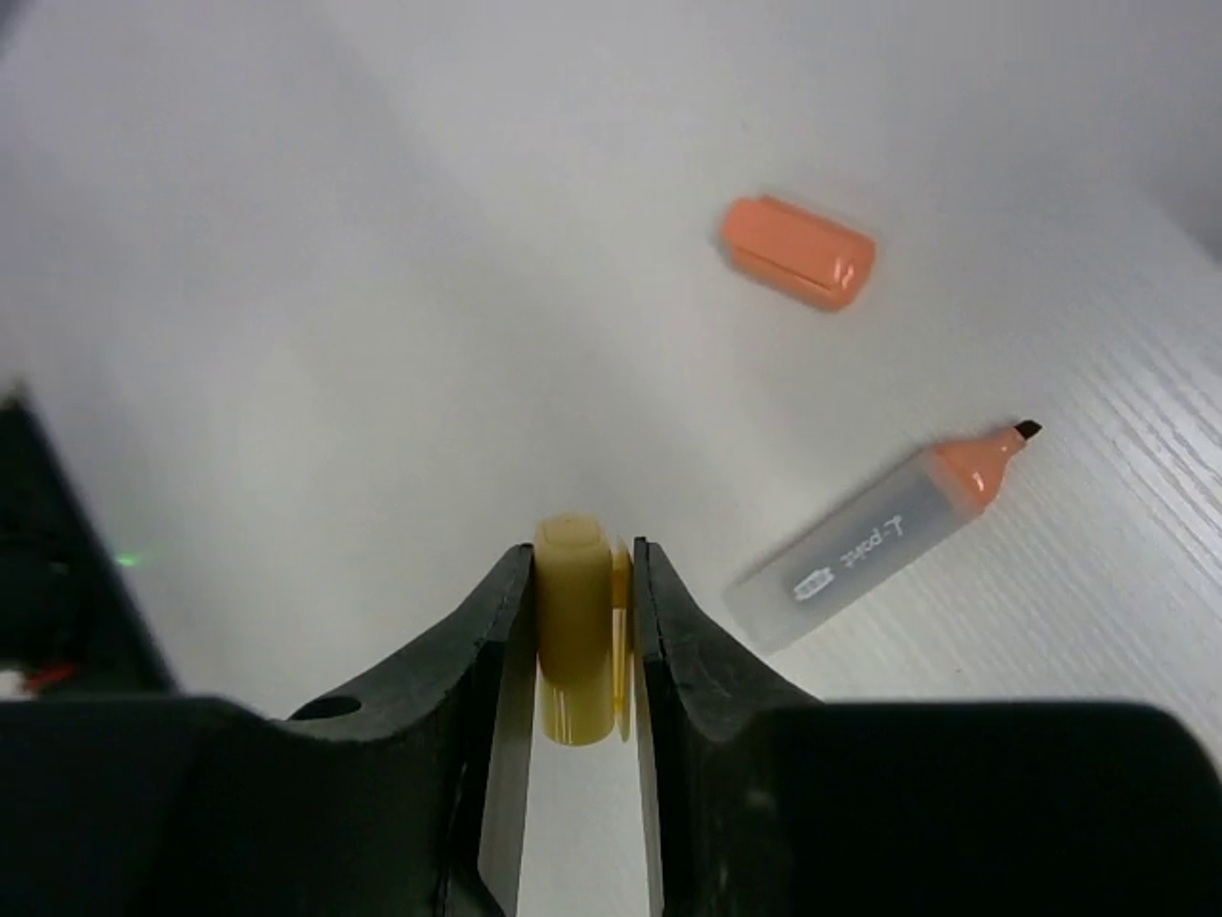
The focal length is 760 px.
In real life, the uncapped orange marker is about 0.105 m long.
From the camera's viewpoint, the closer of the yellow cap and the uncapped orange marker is the yellow cap.
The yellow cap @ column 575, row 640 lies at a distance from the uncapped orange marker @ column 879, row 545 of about 0.142 m.
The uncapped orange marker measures 0.026 m across.
